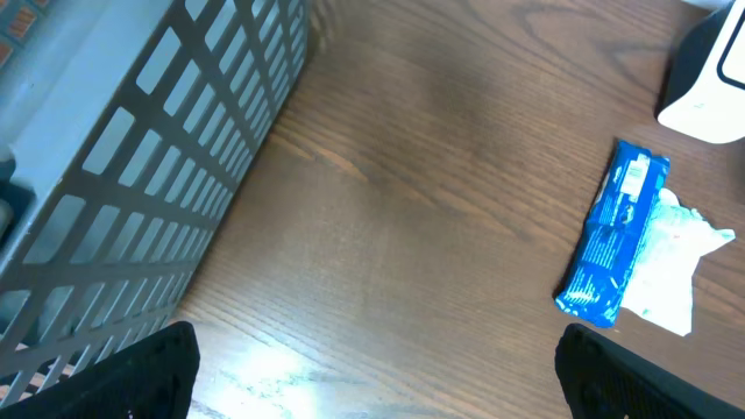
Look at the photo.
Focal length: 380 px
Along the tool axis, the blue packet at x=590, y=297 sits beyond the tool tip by 218 mm.
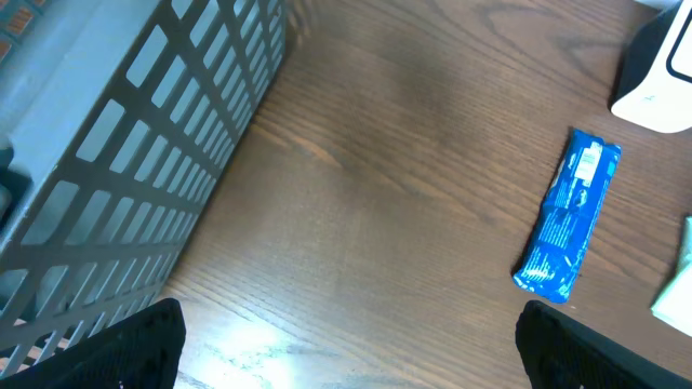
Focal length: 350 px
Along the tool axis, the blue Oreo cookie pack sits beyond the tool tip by 257 mm.
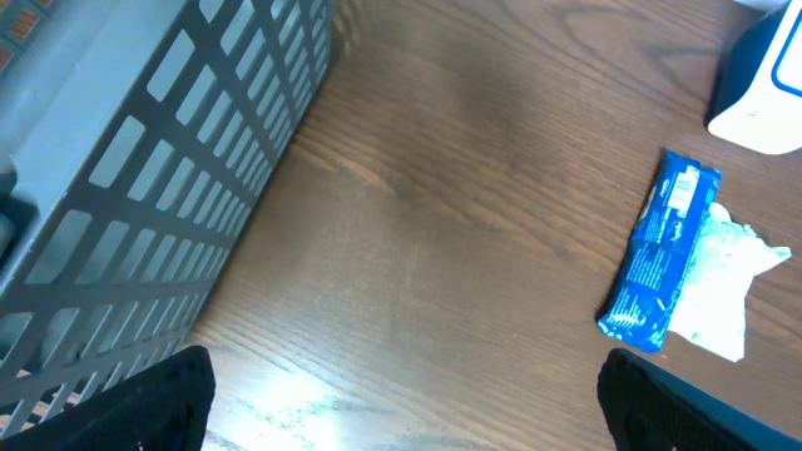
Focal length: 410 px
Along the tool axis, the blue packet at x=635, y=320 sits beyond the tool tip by 218 mm.
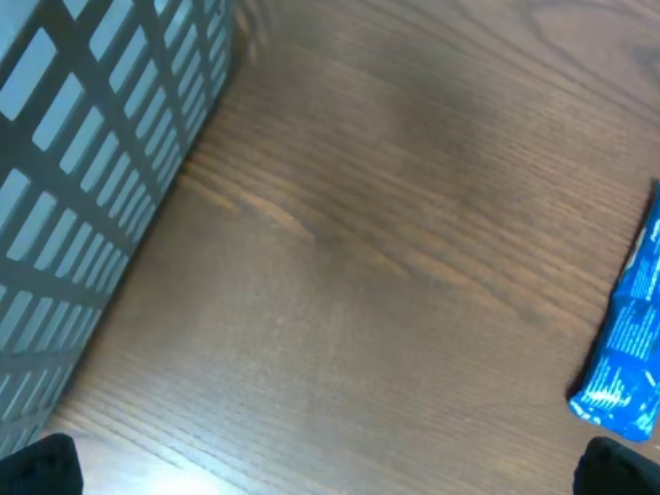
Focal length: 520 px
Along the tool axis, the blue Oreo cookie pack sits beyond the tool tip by 257 mm.
